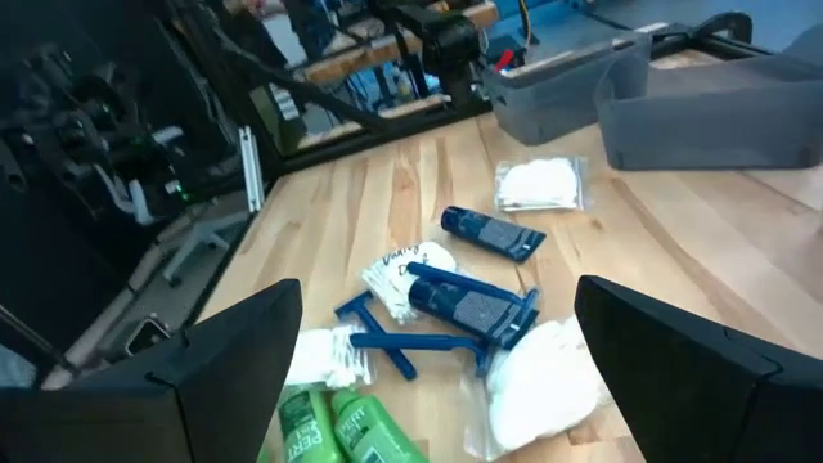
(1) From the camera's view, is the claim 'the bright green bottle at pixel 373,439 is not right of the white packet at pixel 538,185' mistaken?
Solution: no
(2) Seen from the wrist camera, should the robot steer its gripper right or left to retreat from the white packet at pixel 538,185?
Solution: left
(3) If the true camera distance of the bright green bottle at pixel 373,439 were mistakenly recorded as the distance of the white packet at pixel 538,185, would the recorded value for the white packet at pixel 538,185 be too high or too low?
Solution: too low
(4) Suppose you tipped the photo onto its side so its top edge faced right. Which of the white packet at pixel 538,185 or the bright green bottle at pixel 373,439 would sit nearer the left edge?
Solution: the bright green bottle
